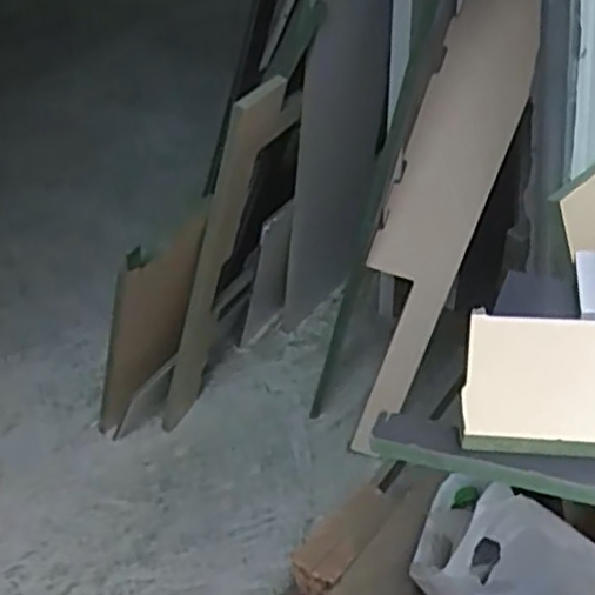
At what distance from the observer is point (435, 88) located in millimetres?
1189

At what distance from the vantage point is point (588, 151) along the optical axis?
865 mm

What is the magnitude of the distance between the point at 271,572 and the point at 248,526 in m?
0.117

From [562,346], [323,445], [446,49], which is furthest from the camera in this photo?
[323,445]

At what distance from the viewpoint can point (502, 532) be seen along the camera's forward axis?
0.954 metres

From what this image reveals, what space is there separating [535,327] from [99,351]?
1489mm

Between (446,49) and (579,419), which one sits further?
(446,49)

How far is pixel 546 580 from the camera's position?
3.145 feet

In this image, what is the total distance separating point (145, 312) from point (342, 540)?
47.1cm

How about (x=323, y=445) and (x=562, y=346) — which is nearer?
(x=562, y=346)

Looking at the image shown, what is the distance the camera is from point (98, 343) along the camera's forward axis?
1921 mm

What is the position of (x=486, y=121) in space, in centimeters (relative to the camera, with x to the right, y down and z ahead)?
(28.2, -26.3, 119.9)

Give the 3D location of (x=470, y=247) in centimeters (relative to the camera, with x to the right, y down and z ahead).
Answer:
(28.2, -8.1, 130.6)

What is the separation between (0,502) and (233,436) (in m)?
0.452

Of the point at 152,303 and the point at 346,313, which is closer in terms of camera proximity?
the point at 152,303

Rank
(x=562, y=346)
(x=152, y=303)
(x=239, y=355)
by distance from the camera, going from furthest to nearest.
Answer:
(x=239, y=355) → (x=152, y=303) → (x=562, y=346)

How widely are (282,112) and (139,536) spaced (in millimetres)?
767

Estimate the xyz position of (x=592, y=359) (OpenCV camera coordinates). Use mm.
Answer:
(197, 42, 531)

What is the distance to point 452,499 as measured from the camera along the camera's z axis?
1088 mm

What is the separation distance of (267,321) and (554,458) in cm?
138.8

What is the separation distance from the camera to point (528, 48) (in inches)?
43.54

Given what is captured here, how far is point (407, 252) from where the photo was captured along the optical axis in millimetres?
1322

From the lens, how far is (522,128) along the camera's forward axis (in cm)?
118.2
